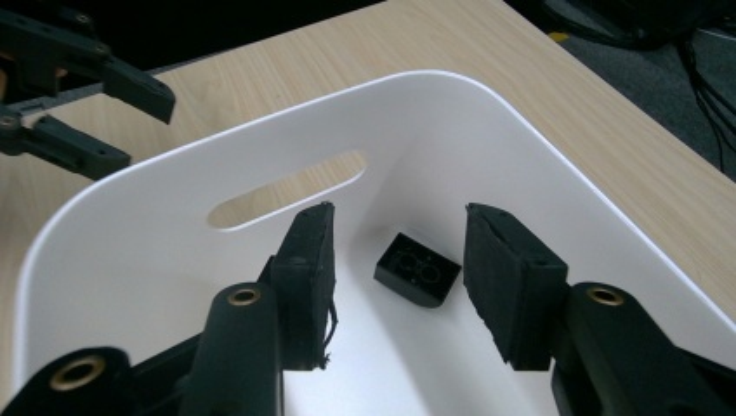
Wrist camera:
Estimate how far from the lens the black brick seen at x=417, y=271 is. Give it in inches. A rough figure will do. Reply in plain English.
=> About 9 inches from the camera.
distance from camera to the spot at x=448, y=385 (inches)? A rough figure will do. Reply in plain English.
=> I'd say 9 inches.
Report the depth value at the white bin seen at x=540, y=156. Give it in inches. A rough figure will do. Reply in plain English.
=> The camera is 6 inches from the white bin seen at x=540, y=156.
